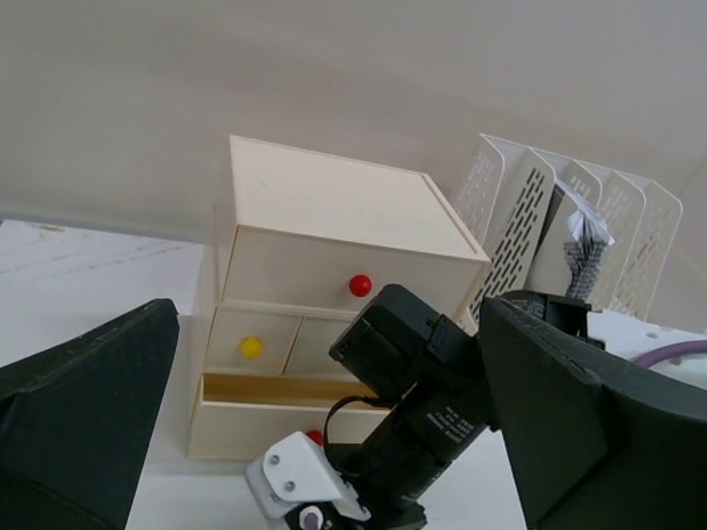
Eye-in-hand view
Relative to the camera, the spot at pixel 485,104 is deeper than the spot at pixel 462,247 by 0.30 m.
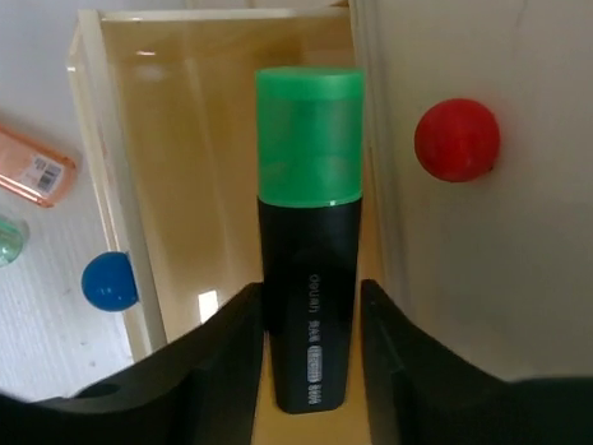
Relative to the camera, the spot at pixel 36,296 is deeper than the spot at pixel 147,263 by 0.13 m.
